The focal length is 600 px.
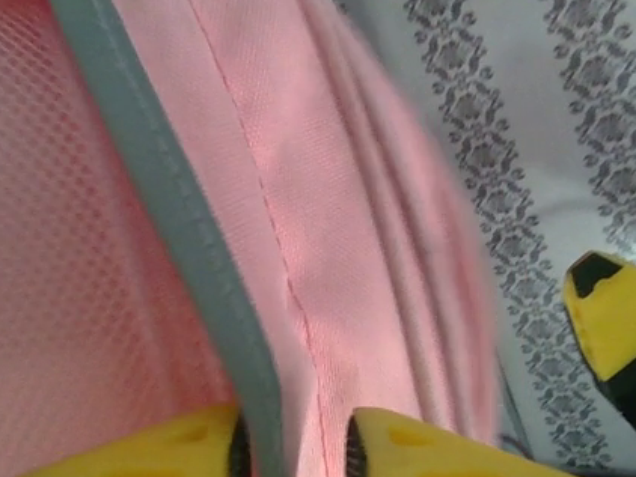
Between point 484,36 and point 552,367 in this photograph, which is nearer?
point 484,36

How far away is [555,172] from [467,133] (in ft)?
0.338

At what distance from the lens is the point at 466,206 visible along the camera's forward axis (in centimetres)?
72.2

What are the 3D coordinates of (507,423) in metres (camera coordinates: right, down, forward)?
(0.255, 0.250, 0.816)

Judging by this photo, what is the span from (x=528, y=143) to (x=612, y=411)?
36.9 cm

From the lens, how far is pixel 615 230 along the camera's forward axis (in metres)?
0.650

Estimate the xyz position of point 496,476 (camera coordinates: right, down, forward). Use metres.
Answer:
(0.021, 0.028, 0.072)

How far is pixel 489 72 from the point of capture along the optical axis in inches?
24.88

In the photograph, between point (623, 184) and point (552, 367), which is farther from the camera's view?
point (552, 367)

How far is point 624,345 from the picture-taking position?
276 millimetres

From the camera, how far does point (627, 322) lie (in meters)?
0.274

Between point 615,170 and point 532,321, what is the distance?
0.736 ft

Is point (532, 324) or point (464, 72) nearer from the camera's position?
point (464, 72)

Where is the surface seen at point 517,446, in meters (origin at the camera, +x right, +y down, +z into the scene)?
(0.274, 0.285, 0.830)

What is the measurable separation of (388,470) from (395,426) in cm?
1.2

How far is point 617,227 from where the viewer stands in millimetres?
649

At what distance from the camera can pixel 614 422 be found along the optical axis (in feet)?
2.527

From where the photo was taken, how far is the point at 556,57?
0.593 m

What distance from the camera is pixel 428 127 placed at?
2.276 feet

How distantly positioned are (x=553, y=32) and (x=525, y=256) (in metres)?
0.261

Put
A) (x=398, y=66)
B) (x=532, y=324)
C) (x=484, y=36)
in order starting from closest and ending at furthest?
(x=484, y=36) → (x=398, y=66) → (x=532, y=324)

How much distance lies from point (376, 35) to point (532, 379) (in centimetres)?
49.0

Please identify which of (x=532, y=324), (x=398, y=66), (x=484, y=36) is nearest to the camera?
(x=484, y=36)
